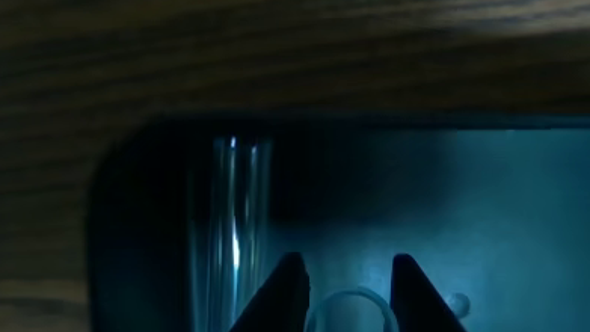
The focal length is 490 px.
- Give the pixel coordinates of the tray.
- <556, 224>
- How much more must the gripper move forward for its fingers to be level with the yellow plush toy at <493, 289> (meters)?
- There isn't a yellow plush toy in this view.
